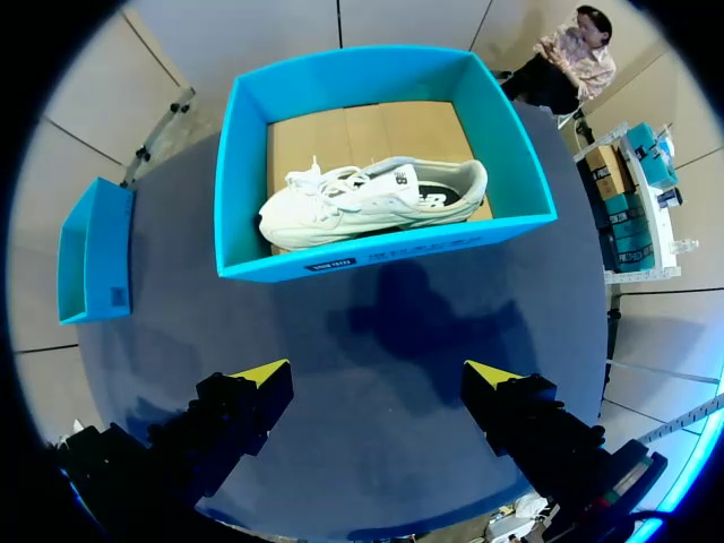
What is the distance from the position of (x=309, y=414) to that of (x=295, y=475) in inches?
6.35

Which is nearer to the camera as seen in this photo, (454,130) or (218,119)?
(454,130)

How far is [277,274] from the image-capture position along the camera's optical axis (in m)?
0.253

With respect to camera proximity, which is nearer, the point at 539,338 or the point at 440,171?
the point at 440,171

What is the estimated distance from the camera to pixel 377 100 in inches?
13.49

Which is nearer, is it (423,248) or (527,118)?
(423,248)

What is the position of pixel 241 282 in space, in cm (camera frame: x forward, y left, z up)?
(33.0, 21.4, -0.6)

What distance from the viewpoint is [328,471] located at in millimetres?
316

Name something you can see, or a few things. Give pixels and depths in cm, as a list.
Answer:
- white shoe [373,203]: 23.4 cm

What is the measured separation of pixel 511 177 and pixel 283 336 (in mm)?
403

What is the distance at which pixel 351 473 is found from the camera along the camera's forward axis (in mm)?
318

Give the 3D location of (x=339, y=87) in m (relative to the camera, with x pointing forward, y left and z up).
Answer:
(0.295, 0.062, 0.313)

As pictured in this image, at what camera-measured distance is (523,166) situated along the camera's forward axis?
9.50 inches

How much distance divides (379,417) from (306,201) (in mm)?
327

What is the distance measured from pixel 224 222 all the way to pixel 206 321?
221 millimetres

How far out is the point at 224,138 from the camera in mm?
202

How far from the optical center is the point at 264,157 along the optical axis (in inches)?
12.88

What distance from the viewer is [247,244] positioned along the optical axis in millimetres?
253
